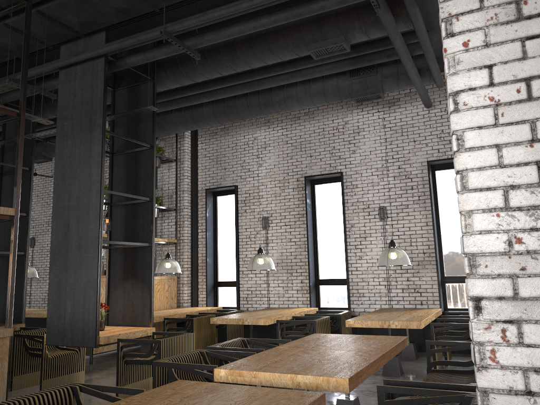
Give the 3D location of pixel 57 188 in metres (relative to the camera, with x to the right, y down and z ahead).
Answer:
(-2.74, -0.06, 6.03)

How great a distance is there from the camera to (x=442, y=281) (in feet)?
27.4

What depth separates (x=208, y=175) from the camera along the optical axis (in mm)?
10674

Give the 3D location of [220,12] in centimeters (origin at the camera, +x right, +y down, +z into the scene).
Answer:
(-53, -194, 503)

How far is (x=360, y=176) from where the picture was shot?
357 inches

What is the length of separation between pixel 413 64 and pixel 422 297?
160 inches

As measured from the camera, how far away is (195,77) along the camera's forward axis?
22.6 ft

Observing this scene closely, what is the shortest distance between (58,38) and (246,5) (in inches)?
109

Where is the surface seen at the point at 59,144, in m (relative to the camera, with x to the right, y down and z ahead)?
(-2.76, -0.63, 6.13)

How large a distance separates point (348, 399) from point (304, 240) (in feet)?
17.0

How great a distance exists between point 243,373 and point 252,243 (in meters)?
6.67

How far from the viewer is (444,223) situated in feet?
28.0

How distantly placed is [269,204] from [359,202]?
194 cm

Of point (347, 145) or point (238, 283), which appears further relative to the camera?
point (238, 283)

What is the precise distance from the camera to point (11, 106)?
27.3 ft

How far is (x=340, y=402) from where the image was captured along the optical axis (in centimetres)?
432

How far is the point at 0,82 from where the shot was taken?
664 centimetres

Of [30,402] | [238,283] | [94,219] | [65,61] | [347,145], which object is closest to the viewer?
[30,402]

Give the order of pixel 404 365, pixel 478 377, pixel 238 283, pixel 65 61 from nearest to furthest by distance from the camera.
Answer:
pixel 478 377, pixel 65 61, pixel 404 365, pixel 238 283

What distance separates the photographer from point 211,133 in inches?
426

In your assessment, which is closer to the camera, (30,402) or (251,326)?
(30,402)

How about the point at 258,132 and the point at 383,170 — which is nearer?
the point at 383,170

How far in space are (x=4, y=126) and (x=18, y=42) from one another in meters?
2.72
